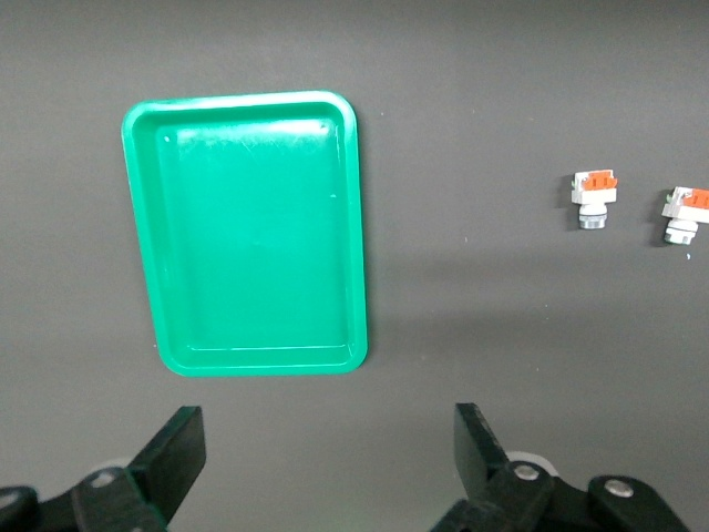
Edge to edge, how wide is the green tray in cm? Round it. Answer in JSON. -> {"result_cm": 26}
